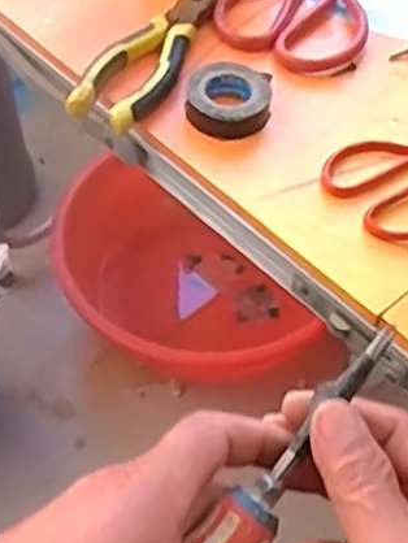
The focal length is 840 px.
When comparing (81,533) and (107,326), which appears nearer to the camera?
(81,533)

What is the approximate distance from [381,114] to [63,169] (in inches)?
31.27

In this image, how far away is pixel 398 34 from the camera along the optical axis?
0.61 metres

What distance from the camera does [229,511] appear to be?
0.29 m

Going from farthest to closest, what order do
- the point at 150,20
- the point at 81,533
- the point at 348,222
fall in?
the point at 150,20 → the point at 348,222 → the point at 81,533

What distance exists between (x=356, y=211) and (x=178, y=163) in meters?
0.12

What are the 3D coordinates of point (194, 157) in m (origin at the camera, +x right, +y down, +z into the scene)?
(-0.006, -0.072, 0.541)

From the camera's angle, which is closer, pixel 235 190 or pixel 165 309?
pixel 235 190

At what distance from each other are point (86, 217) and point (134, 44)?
1.837 feet

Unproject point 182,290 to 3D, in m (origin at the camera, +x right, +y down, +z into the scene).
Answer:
(-0.029, 0.026, 1.152)

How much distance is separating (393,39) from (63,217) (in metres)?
0.58

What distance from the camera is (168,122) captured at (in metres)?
0.55

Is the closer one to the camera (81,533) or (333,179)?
(81,533)

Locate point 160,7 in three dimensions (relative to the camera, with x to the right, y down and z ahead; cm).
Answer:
(-2.9, -18.3, 60.1)

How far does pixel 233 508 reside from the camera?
0.29 metres

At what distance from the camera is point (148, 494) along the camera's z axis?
269 millimetres

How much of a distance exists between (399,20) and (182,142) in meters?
0.20

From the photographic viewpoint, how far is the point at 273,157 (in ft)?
1.77

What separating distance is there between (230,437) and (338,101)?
0.33 metres

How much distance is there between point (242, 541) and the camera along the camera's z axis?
0.29 meters

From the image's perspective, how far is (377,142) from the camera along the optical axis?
0.55 meters

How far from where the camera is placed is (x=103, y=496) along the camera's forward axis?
0.27 metres

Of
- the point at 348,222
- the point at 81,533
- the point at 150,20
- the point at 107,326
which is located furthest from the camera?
the point at 107,326
